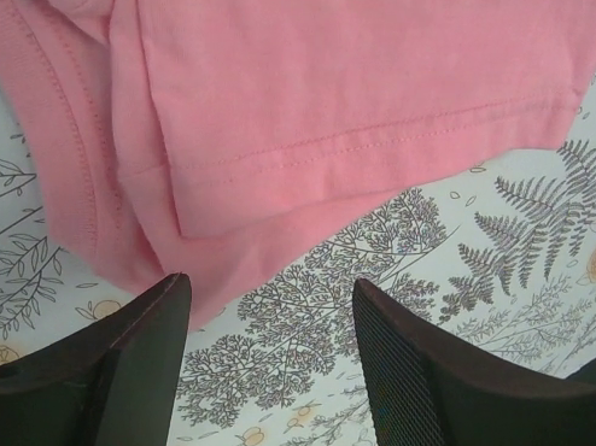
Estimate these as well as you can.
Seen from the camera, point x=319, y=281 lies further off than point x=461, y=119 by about 0.038 m.
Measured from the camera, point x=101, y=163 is 0.146 m away.
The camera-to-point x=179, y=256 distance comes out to 0.162 m.
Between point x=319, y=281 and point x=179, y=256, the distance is 0.075 m.
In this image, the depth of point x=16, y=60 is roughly 0.126 m.
